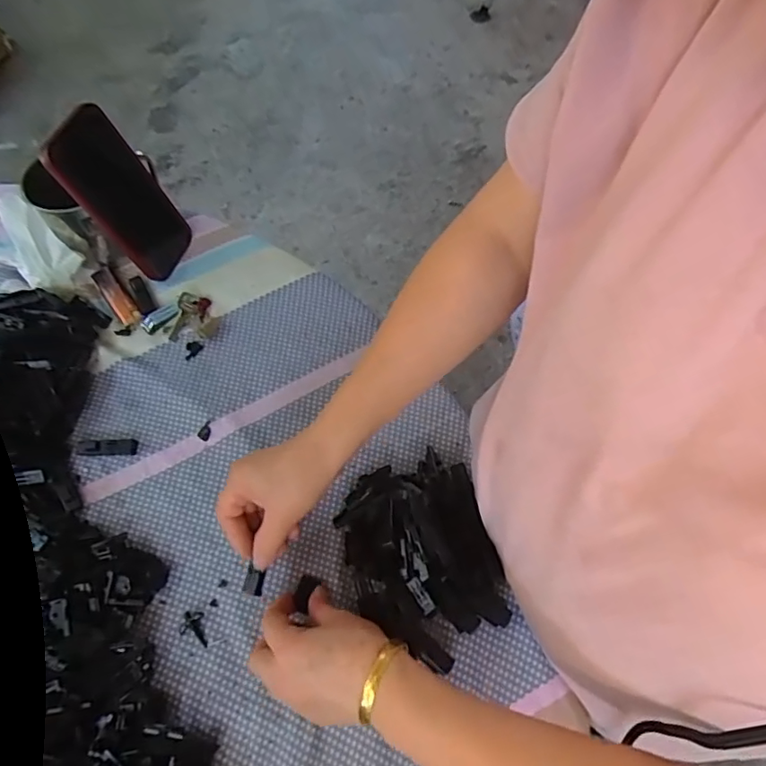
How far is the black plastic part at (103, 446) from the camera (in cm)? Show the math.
Edges: (75, 448), (138, 446)
True size across the view ≈ 5.7 cm
Size in the image = √((138 - 75)² + (448 - 446)²) = 63 px
Focal length ≈ 550 px
Distance = focal length × true size / size in the image = 550 × 5.7 / 63 = 49.8 cm
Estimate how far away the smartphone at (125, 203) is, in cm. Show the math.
Edges: (61, 123), (179, 263)
True size across the view ≈ 17.6 cm
Size in the image = √((179 - 61)² + (263 - 123)²) = 183 px
Distance = focal length × true size / size in the image = 550 × 17.6 / 183 = 52.9 cm
